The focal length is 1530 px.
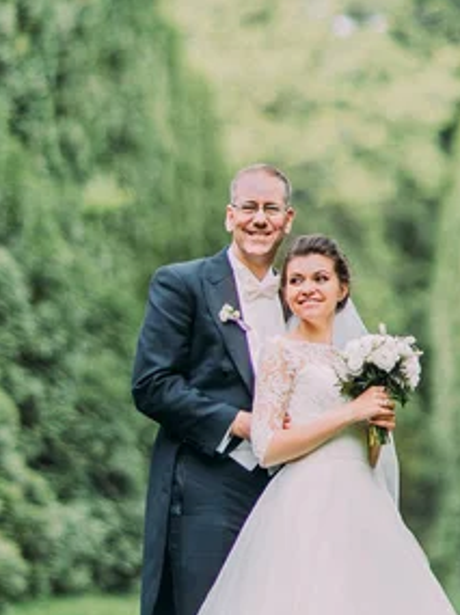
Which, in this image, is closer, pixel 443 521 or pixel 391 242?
pixel 443 521

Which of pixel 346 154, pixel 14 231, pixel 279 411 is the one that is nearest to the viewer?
pixel 279 411

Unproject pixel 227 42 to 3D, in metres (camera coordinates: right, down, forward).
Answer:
(-0.04, -4.60, 26.36)

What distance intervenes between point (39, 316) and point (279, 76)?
15.9 m

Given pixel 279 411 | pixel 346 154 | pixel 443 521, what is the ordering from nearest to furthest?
pixel 279 411 < pixel 443 521 < pixel 346 154

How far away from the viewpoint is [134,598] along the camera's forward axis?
11.3 m

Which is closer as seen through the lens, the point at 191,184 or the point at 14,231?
the point at 14,231

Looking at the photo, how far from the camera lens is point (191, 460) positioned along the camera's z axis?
16.1 feet

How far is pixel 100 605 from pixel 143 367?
5.65 metres

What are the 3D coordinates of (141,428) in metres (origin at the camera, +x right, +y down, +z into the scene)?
(-0.76, 1.04, 13.25)

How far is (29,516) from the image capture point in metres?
10.0

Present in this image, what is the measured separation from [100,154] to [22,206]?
2952 millimetres

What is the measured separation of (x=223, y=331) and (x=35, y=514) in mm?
5491

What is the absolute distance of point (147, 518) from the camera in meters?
4.96

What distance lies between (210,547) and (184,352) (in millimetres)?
627

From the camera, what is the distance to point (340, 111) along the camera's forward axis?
1052 inches

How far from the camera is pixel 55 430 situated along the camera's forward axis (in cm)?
1113

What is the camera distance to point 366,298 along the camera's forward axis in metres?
26.2

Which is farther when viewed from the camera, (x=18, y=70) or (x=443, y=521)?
(x=443, y=521)

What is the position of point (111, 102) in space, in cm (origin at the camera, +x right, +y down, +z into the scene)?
(-109, -189, 1407)

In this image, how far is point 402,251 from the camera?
29829 millimetres

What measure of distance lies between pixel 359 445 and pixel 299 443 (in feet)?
0.70

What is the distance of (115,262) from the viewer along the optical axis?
46.0 feet
